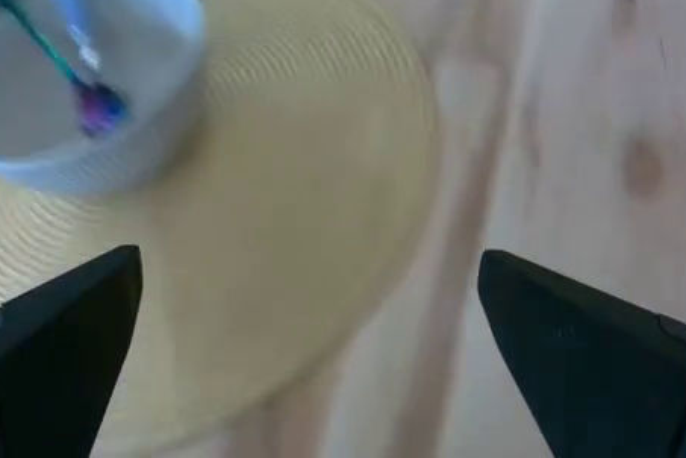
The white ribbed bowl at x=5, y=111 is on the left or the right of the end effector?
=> left
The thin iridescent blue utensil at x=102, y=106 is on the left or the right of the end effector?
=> left
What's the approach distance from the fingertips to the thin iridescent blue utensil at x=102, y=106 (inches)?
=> ~8.4 inches
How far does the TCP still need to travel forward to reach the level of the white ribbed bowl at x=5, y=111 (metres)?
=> ~0.199 metres
